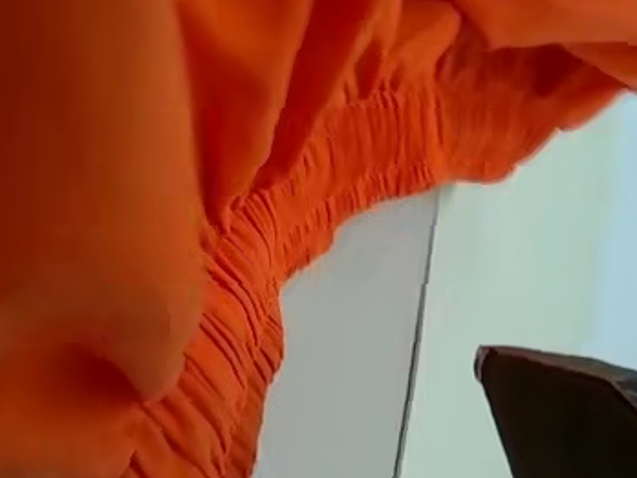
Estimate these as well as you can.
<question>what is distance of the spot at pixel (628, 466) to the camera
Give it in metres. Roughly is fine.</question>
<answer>roughly 0.07 meters</answer>
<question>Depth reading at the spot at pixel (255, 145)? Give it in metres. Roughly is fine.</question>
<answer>roughly 0.10 meters</answer>
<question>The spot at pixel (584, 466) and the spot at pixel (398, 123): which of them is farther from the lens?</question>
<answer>the spot at pixel (398, 123)</answer>
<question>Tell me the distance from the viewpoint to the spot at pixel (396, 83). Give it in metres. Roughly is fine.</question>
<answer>roughly 0.17 meters</answer>
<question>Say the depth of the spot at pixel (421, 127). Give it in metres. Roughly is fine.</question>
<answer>roughly 0.18 meters</answer>
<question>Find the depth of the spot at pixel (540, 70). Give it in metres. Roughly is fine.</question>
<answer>roughly 0.20 meters</answer>
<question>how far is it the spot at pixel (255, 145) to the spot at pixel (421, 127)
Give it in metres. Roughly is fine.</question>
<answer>roughly 0.09 meters</answer>
